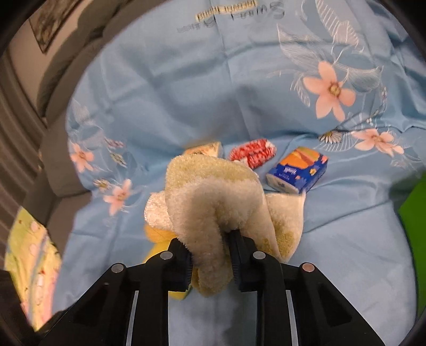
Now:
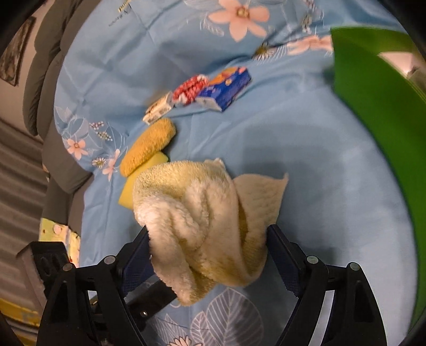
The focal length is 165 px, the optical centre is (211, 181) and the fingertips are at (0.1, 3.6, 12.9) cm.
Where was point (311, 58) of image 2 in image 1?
[383, 166]
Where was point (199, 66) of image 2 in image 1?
[266, 129]
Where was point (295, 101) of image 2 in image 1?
[367, 214]
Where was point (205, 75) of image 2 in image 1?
[272, 143]
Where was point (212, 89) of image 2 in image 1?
[294, 173]
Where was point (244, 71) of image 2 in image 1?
[325, 162]
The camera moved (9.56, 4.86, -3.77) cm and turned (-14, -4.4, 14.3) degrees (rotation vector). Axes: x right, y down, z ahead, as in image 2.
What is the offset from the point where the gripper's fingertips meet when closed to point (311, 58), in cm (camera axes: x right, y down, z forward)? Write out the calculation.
In image 1: (383, 166)
Lens distortion: too large to triangulate
Depth by eye ≈ 13.6 cm
Right of the camera ≈ 12.8 cm
Down from the camera ≈ -15.8 cm
From the fingertips = (right, down, depth) - fingertips = (12.8, -15.8, 13.6) - (0.1, 3.6, 12.9) = (12.7, -19.4, 0.7) cm
If I closed now, would that point be between the fingertips? no
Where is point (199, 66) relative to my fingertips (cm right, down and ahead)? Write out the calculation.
In image 1: (266, 129)
Lens distortion: too large to triangulate
Depth by eye ≈ 24.0 cm
Right of the camera ≈ -2.2 cm
Down from the camera ≈ -20.6 cm
From the fingertips = (right, down, depth) - fingertips = (-2.2, -20.6, 24.0) - (0.1, 3.6, 12.9) = (-2.3, -24.2, 11.1) cm
If I closed now, would that point be between the fingertips? no
